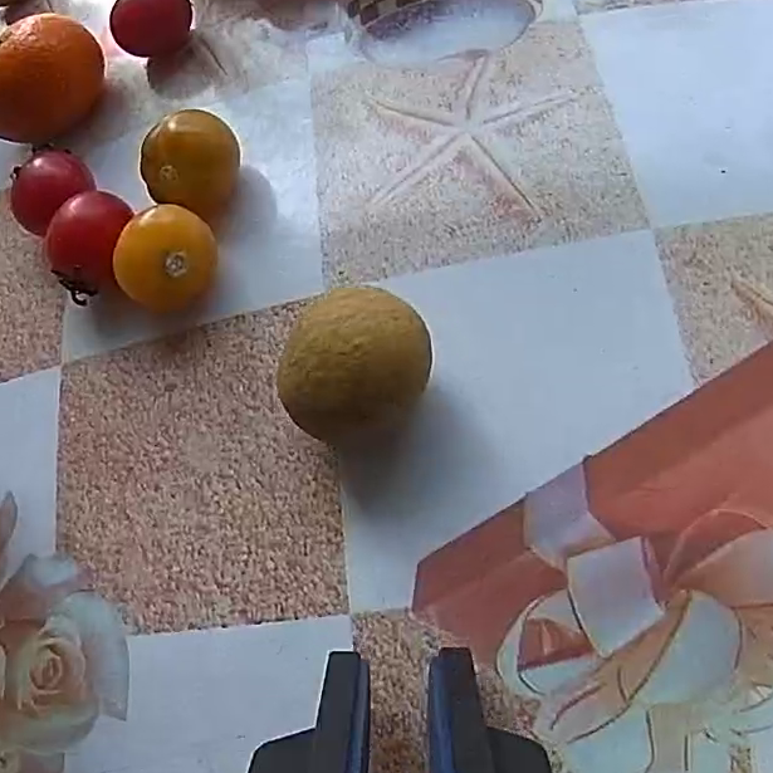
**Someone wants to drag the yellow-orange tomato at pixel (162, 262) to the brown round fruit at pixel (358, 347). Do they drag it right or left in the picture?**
right

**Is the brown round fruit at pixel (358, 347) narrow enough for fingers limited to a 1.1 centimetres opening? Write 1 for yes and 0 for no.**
0

